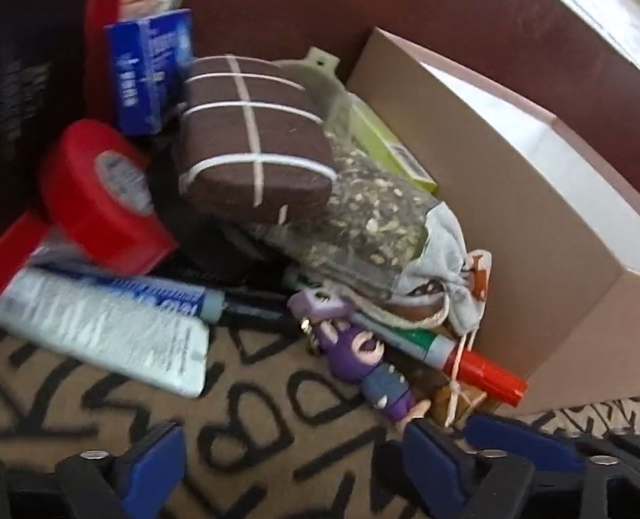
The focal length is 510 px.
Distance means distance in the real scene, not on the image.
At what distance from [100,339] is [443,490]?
0.144 meters

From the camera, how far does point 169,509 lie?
156 millimetres

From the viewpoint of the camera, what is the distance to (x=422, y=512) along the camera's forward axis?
0.199 m

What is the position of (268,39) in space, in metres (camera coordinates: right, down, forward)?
(-0.039, -0.177, 0.379)

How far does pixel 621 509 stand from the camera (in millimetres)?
78

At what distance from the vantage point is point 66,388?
173mm

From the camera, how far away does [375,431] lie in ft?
0.744

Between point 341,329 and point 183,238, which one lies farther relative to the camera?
point 341,329

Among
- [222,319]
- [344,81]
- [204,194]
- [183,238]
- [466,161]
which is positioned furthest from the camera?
[344,81]

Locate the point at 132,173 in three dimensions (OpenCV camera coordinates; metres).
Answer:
(-0.083, -0.040, 0.214)

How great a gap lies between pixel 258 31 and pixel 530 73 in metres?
0.292

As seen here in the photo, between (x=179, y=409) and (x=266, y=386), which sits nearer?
(x=179, y=409)

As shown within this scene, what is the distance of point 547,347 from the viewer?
0.760 feet

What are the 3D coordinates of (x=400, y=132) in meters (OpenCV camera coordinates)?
(0.058, -0.092, 0.353)

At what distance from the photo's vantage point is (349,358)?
23.3 centimetres

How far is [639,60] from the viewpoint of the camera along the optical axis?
0.559m

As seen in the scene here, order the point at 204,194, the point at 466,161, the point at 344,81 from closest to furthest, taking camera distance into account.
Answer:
the point at 204,194
the point at 466,161
the point at 344,81

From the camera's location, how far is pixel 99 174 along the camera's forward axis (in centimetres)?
18.8

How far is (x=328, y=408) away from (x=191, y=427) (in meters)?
0.067

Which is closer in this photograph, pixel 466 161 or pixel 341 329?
pixel 341 329

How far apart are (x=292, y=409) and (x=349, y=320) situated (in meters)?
0.052

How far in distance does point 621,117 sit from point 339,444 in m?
0.599

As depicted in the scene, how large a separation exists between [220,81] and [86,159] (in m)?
0.074
